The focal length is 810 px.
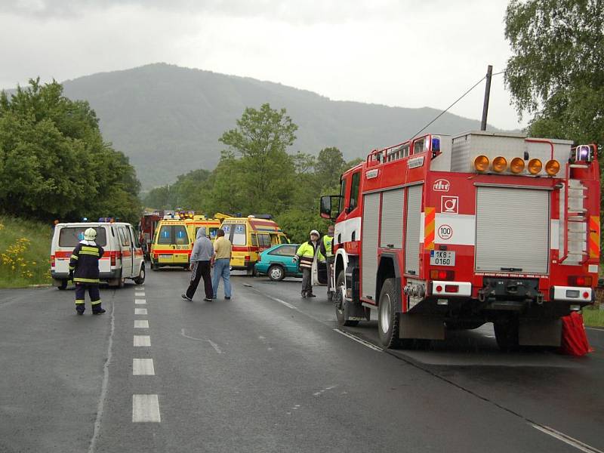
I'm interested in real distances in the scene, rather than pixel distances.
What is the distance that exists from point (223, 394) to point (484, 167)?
4425 mm

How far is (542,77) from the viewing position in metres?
31.0

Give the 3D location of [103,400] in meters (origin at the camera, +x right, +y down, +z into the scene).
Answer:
(-1.77, 1.55, 7.25)

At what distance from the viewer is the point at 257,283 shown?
28.7 meters

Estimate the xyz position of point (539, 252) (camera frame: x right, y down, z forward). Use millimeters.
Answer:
(2953, 324, 10125)

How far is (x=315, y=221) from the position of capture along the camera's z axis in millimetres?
55406

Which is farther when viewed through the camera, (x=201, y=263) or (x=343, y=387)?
(x=201, y=263)

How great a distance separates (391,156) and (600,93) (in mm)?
18726

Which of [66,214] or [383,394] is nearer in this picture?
[383,394]

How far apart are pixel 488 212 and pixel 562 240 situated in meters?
0.98

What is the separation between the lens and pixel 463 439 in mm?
6090

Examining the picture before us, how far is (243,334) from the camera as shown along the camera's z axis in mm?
12484

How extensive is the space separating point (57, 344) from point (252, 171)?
58692 millimetres

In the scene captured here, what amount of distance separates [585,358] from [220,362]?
4980 mm

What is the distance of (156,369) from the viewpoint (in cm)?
898

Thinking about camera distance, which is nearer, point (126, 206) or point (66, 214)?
point (66, 214)

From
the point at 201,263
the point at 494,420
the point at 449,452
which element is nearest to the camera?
the point at 449,452

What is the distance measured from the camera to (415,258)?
10.2m

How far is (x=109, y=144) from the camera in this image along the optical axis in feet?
208

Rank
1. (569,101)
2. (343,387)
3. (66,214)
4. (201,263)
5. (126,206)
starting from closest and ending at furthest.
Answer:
(343,387) < (201,263) < (569,101) < (66,214) < (126,206)

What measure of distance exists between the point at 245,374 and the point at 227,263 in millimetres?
11127

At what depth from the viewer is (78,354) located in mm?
10008

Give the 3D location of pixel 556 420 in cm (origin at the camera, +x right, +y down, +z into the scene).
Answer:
(215, 164, 688)
